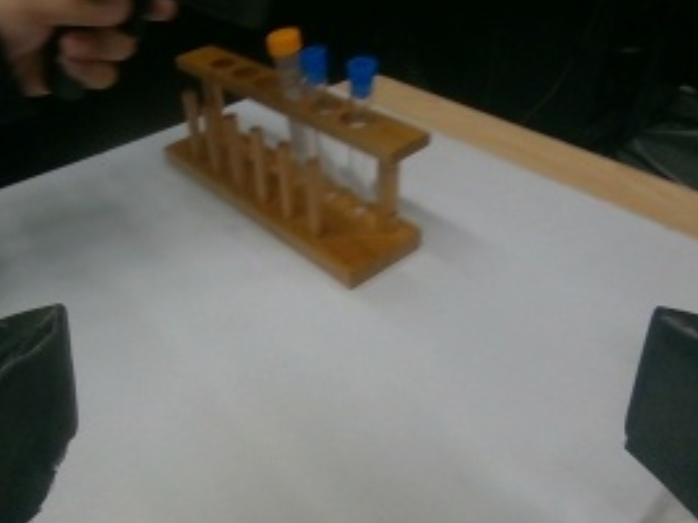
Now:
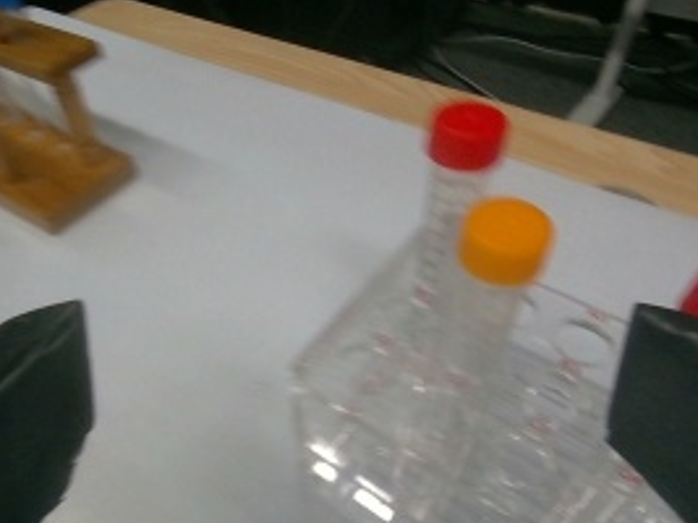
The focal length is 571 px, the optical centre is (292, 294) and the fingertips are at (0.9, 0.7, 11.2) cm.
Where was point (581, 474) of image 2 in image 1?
out of view
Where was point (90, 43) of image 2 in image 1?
[425, 135]
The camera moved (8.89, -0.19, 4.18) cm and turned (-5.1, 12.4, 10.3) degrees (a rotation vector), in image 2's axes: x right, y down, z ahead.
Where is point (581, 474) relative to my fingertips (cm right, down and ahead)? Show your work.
Same point in image 1: out of view, so can't triangulate
Depth ≈ 14.3 cm
Right of the camera = (x - centre x) × depth / focal length = (581 - 292) × 14.3 / 571 = 7.2 cm
Down from the camera = (y - centre y) × depth / focal length = (474 - 294) × 14.3 / 571 = 4.5 cm
Offset = (right, down, depth) - fingertips = (7.2, 4.5, 14.3) - (0.9, 0.7, 11.2) = (6.3, 3.8, 3.1) cm
Would closing now pinch that exact spot? no
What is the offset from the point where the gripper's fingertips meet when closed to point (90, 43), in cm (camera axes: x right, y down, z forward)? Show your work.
Same point in image 1: (425, 135)
Lens distortion: small
Without the rotation = (425, 135) rotated by (5.1, -12.4, -10.3) degrees = (267, 72)
Shift in x = 267 - 90 = 177 px
Pixels from centre = 267 - 292 = -25 px
Depth = (focal length × move right - pixels from centre × move ahead) / shift = (571 × 8.89 - (-25) × 4.18) / 177 = (5076.19 - (-104.5)) / 177 = 5180.69 / 177 = 29.3 cm
Right of the camera ≈ -10.5 cm
Down from the camera ≈ -13.0 cm
Offset = (right, down, depth) - fingertips = (-10.5, -13.0, 29.3) - (0.9, 0.7, 11.2) = (-11.4, -13.7, 18.1) cm
Would closing now pinch that exact spot? no
